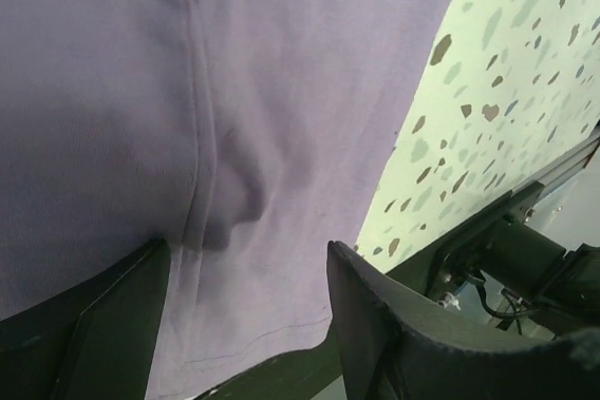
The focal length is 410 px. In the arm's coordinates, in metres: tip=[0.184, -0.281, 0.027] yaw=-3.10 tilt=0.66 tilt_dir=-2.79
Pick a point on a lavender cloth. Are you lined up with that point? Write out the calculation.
Lavender cloth: at (110, 108)
Going straight down, the gripper lands at: (223, 223)
Offset right in the picture ≈ -0.031 m
Offset up in the picture ≈ 0.058 m
Picture right, in the arm's axes = (cos(yaw), sin(yaw)) = (cos(-3.10), sin(-3.10)) = (-0.999, -0.042)
Picture up, in the arm's axes = (-sin(yaw), cos(yaw)) = (0.042, -0.999)
Move = offset right × picture right + offset up × picture up = -0.031 × (-0.999, -0.042) + 0.058 × (0.042, -0.999) = (0.033, -0.057) m
New position = tip + move = (0.184, -0.281) + (0.033, -0.057) = (0.217, -0.338) m
Distance to move = √(0.033² + (-0.057)²) = 0.066 m
Lined up (within 0.02 m)? 0.066 ≥ 0.02, so no
